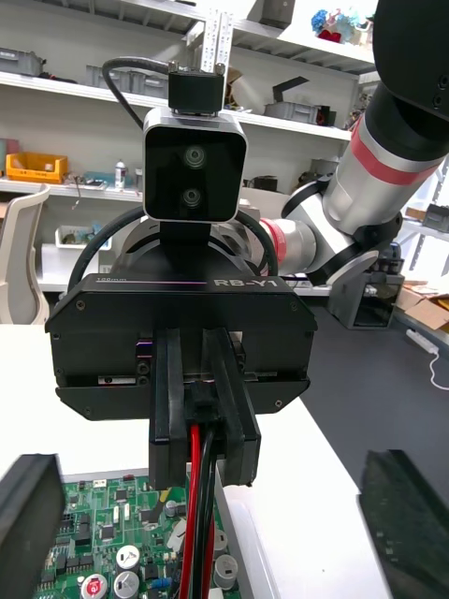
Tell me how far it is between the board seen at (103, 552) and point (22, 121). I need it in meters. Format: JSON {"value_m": 2.85}
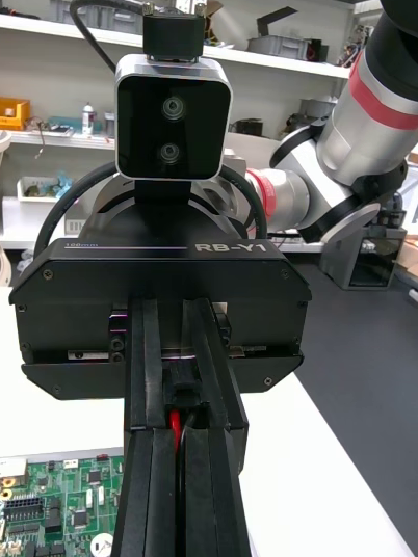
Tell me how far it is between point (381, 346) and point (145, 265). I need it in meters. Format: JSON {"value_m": 2.50}
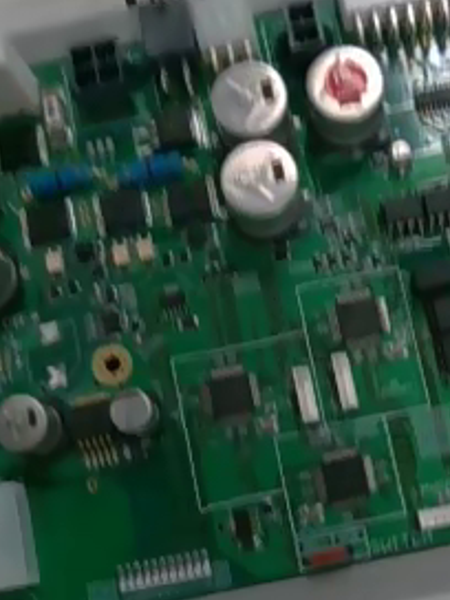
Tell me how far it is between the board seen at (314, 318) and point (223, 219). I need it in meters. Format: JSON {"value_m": 0.03}
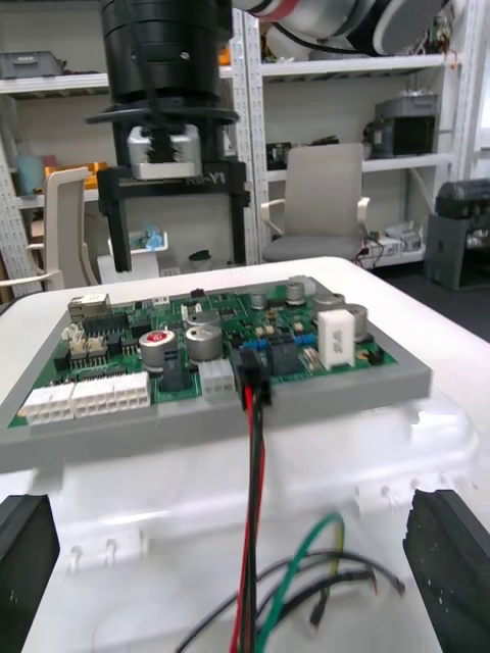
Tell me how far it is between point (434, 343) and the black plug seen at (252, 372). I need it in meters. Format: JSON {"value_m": 0.44}
